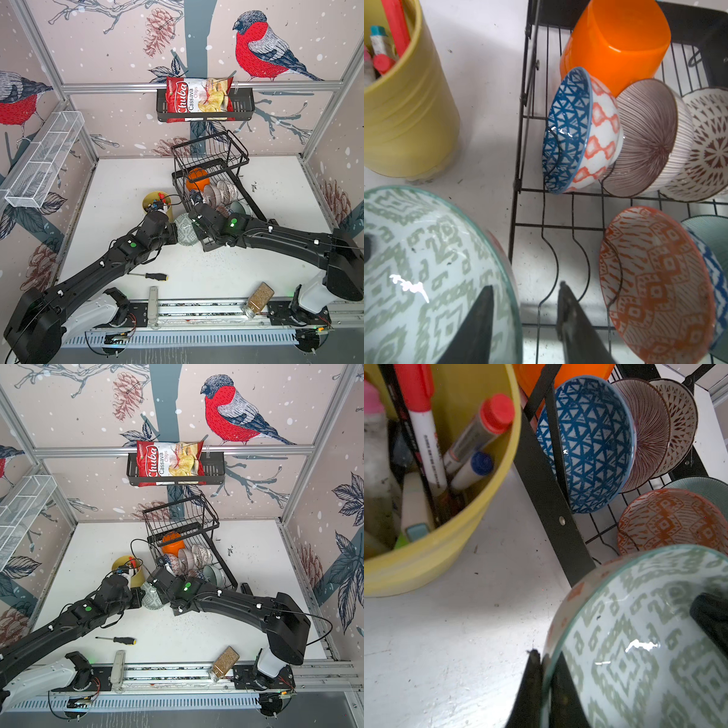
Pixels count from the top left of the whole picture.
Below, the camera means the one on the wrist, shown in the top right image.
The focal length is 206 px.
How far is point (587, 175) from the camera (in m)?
0.174
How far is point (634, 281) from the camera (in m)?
0.223
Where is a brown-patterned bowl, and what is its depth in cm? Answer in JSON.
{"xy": [719, 145], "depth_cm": 22.2}
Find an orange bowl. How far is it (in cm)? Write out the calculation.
Pixel: (614, 41)
Edge pixels: (574, 28), (662, 58)
Apparent size = sqrt((662 - 574)**2 + (58 - 28)**2) = 93 px
True size ~ 9.9 cm
Depth = focal length * true size / apparent size = 206 * 9.9 / 93 = 21.9 cm
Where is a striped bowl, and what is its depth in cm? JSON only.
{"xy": [646, 135], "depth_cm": 24.2}
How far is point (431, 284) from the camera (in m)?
0.137
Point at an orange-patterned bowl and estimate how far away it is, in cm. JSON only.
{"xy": [652, 284], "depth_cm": 21.3}
